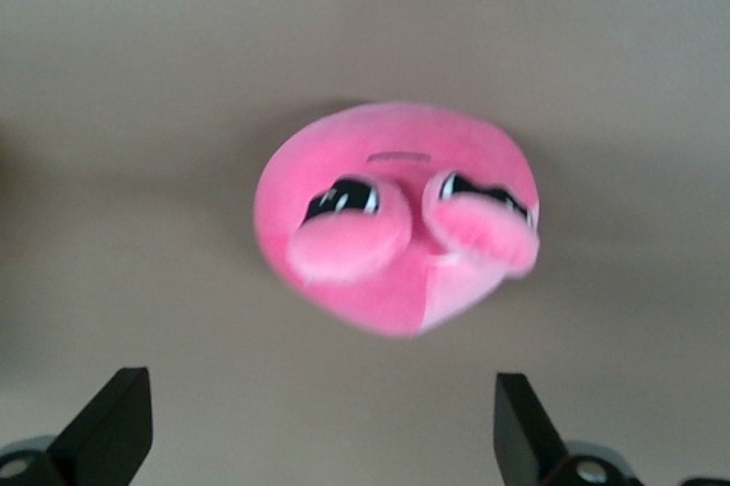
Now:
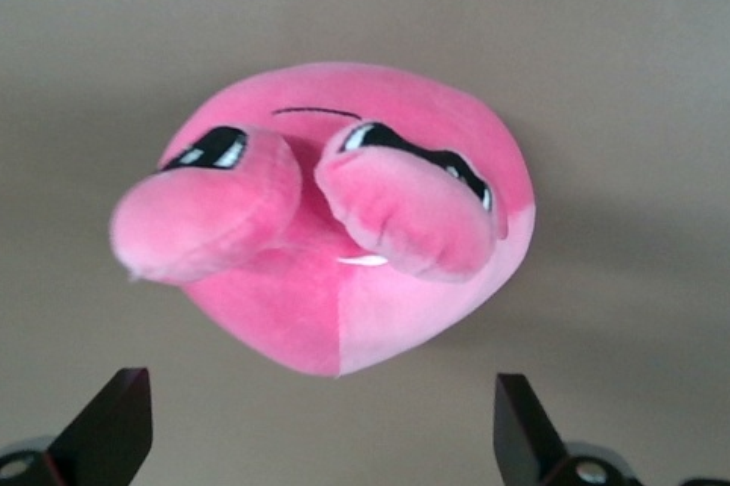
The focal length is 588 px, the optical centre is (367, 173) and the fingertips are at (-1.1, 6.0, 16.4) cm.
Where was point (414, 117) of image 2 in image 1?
[463, 154]
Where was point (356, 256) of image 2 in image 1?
[439, 254]
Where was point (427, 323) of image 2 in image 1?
[478, 291]
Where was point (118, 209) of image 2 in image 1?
[296, 239]
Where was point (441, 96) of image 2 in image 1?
[475, 132]
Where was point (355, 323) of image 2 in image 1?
[436, 299]
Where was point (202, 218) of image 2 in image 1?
[366, 246]
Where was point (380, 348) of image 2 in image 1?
[447, 312]
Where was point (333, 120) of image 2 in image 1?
[414, 164]
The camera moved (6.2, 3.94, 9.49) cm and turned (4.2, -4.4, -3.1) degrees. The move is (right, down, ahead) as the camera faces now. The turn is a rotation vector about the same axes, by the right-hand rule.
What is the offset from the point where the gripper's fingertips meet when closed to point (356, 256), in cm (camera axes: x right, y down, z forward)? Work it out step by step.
Match in image 1: (439, 254)
Lens distortion: small
With the camera's turn undone = (439, 254) rotated by (-4.2, 4.4, 3.1) degrees = (481, 305)
Disparity in x = 481 − 356 = 125 px
Pixels from centre = 481 − 367 = 114 px
Depth = (focal length × move right − pixels from centre × move ahead) ÷ disparity = (588 × 6.2 − 114 × 9.49) ÷ 125 = (3645.6 − 1081.86) ÷ 125 = 2563.74 ÷ 125 = 20.5 cm
Right of the camera = (x − centre x) × depth ÷ focal length = (356 − 367) × 20.5 ÷ 588 = -0.4 cm
Down from the camera = (y − centre y) × depth ÷ focal length = (256 − 173) × 20.5 ÷ 588 = 2.9 cm
Offset = (right, down, depth) − fingertips = (-0.4, 2.9, 20.5) − (-1.1, 6.0, 16.4) = (0.7, -3.1, 4.1) cm
Between the fingers? no
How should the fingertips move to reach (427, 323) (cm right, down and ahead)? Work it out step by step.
Match in image 1: (478, 291)
Lens distortion: small
With the camera's turn undone = (478, 291) rotated by (-4.2, 4.4, 3.1) degrees = (520, 346)
Disparity in x = 520 − 427 = 93 px
Pixels from centre = 520 − 367 = 153 px
Depth = (focal length × move right − pixels from centre × move ahead) ÷ disparity = (588 × 6.2 − 153 × 9.49) ÷ 93 = (3645.6 − 1451.97) ÷ 93 = 2193.63 ÷ 93 = 23.6 cm
Right of the camera = (x − centre x) × depth ÷ focal length = (427 − 367) × 23.6 ÷ 588 = 2.4 cm
Down from the camera = (y − centre y) × depth ÷ focal length = (323 − 173) × 23.6 ÷ 588 = 6.0 cm
Offset = (right, down, depth) − fingertips = (2.4, 6.0, 23.6) − (-1.1, 6.0, 16.4) = (3.5, 0.0, 7.2) cm
Between the fingers? no
